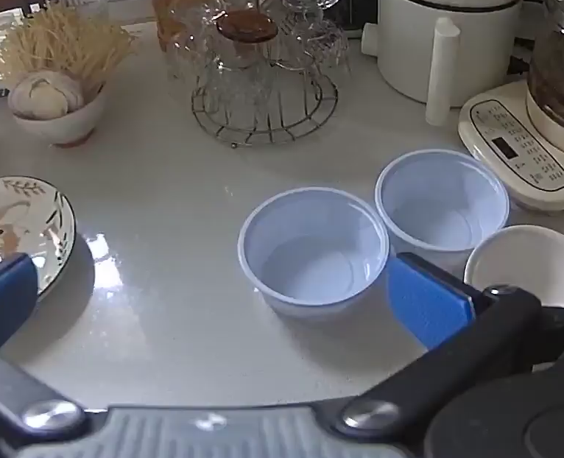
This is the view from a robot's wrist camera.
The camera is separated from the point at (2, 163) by 22.5 inches.
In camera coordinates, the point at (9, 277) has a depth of 4.2 inches.
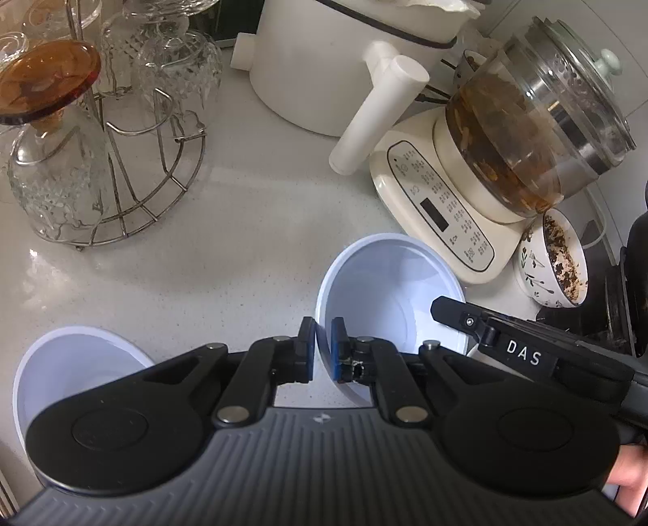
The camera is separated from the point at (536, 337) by 4.2 inches.
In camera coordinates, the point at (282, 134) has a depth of 10.4 inches.
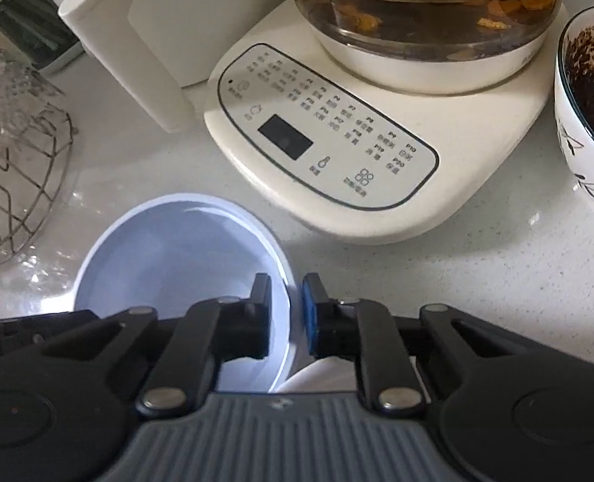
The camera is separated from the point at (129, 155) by 10.7 inches.
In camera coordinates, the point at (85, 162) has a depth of 11.2 inches.
